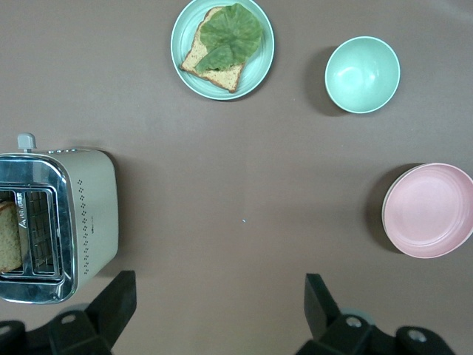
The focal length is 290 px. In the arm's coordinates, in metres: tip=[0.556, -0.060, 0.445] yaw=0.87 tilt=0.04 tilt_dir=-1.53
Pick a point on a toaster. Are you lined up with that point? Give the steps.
Toaster: pixel (61, 190)
Going straight down, the gripper lands at: (241, 185)
Gap right in the picture ≈ -0.273 m
Gap up in the picture ≈ 0.020 m
Picture right, in the arm's axes = (cos(yaw), sin(yaw)) = (cos(0.87), sin(0.87)) = (0.645, 0.764)
Picture up, in the arm's axes = (-sin(yaw), cos(yaw)) = (-0.764, 0.645)
Move = gap right × picture right + gap up × picture up = -0.273 × (0.645, 0.764) + 0.020 × (-0.764, 0.645) = (-0.191, -0.196) m
Goal = tip + move = (0.556, -0.060) + (-0.191, -0.196) = (0.365, -0.256) m
Distance to move = √((-0.191)² + (-0.196)²) = 0.274 m
Lined up (within 0.02 m)? 0.274 ≥ 0.02, so no
